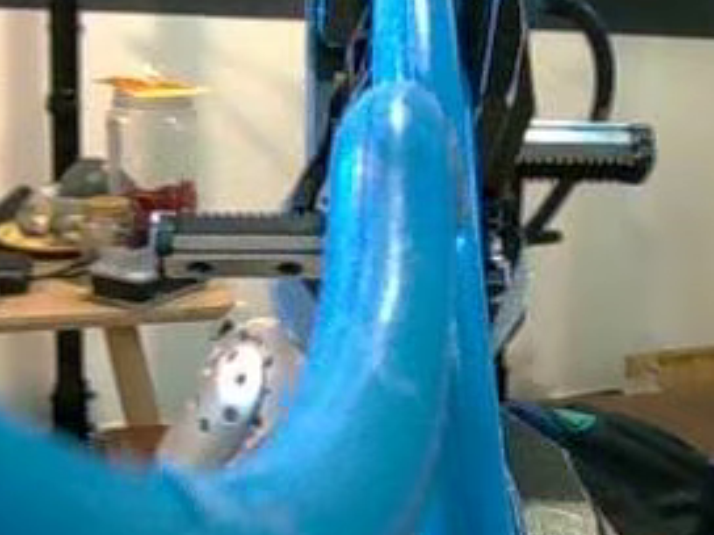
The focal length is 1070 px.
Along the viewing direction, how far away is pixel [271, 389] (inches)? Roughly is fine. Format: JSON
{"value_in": 14}
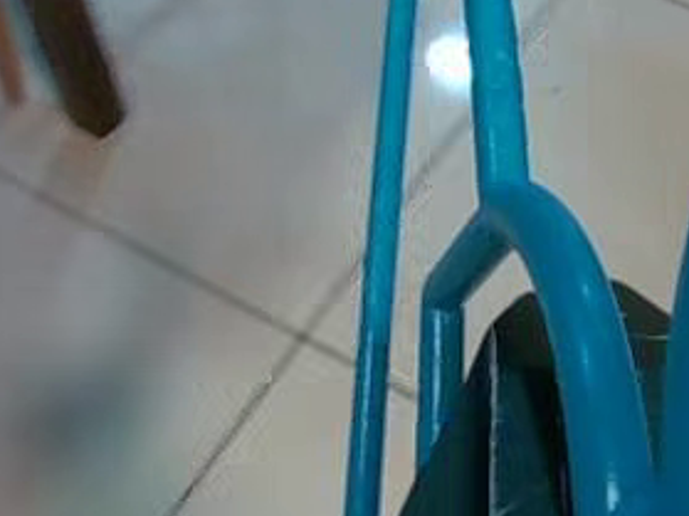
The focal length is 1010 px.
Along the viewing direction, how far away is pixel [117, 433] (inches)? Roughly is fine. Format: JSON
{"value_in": 33}
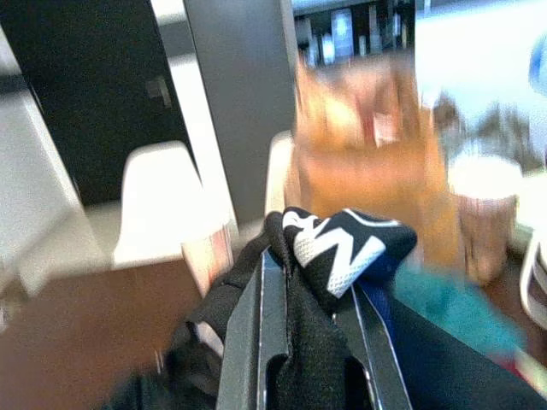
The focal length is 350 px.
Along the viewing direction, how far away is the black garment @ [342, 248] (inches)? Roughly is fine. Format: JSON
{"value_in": 3}
